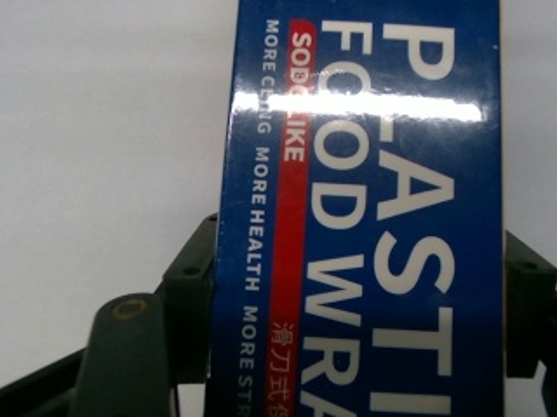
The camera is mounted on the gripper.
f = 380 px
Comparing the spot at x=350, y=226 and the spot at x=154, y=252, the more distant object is the spot at x=154, y=252.
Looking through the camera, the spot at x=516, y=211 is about 12 cm away.
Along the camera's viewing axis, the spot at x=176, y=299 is 7 cm out.
